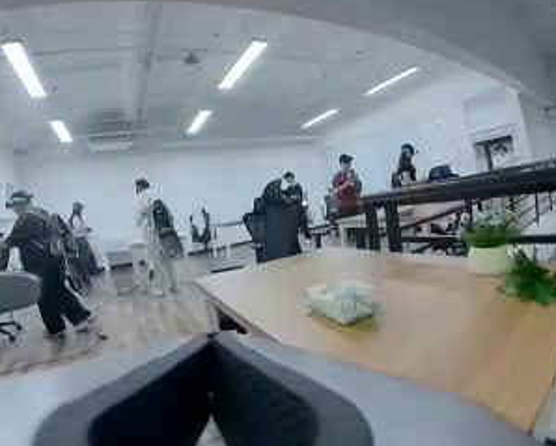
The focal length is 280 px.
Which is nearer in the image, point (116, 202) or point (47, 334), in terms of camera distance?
point (47, 334)

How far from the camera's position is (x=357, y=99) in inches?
226.27

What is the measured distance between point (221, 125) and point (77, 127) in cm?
308.9

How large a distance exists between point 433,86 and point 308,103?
8.387 feet

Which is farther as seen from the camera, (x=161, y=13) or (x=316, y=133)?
(x=316, y=133)

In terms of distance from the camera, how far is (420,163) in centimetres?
524.5

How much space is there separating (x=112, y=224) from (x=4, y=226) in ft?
6.90

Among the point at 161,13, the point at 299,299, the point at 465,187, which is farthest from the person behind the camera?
the point at 161,13

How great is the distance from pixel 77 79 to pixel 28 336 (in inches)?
143.77

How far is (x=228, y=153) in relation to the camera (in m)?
5.82

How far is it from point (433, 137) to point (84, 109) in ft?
21.83

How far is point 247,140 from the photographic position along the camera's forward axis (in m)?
5.94

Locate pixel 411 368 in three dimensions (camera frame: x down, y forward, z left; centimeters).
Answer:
(24.5, 45.3, -23.3)

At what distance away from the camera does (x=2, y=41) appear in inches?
55.64

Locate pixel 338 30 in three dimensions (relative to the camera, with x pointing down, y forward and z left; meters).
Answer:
(-2.907, 3.839, -1.056)

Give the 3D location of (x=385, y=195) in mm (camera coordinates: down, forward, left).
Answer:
(-138, 1465, -560)

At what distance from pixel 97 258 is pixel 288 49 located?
205.72 inches

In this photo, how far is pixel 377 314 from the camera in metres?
0.69

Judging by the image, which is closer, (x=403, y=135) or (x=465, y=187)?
(x=465, y=187)

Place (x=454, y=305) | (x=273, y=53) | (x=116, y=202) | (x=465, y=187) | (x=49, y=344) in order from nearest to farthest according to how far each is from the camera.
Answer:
(x=454, y=305)
(x=465, y=187)
(x=49, y=344)
(x=273, y=53)
(x=116, y=202)

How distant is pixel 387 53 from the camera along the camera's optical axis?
15.035ft

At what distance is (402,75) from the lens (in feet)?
14.78

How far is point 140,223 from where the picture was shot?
372.3 cm
